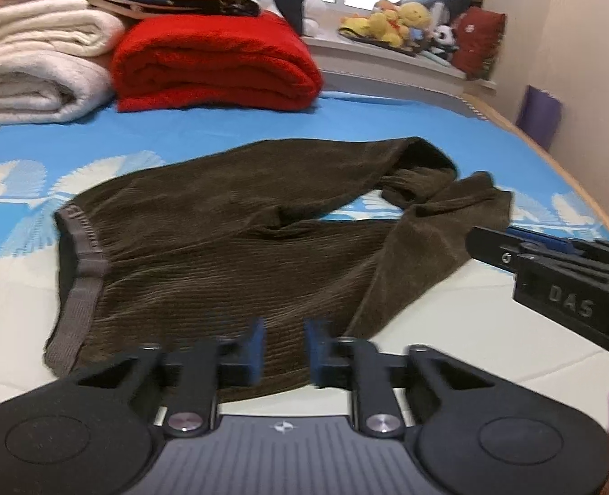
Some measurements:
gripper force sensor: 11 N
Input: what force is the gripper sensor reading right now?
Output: 11 N
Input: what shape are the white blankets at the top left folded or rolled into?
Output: they're in thick, rounded rolls stacked on top of each other.
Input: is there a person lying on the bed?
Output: no, nobody's there
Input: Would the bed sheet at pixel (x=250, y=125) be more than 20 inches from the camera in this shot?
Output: yes
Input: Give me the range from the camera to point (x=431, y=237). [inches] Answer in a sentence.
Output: I'd say 22.4 inches.
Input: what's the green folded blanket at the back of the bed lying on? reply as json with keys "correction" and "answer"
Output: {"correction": "the folded blanket is red, not green", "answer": "a blue and white bed covering"}
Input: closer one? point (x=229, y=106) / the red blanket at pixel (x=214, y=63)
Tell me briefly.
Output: The red blanket at pixel (x=214, y=63).
